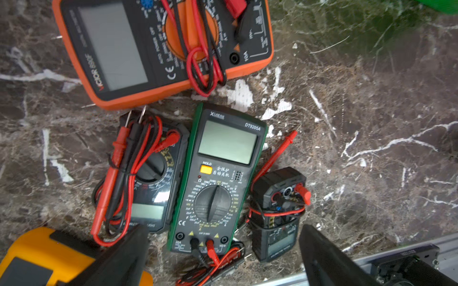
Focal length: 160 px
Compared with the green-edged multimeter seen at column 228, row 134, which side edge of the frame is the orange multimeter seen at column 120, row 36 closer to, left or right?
Left.
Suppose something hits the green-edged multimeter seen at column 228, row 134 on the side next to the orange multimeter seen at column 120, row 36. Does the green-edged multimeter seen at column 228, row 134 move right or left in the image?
Right.
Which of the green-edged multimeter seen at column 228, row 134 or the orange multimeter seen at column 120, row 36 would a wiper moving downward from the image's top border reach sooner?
The orange multimeter.
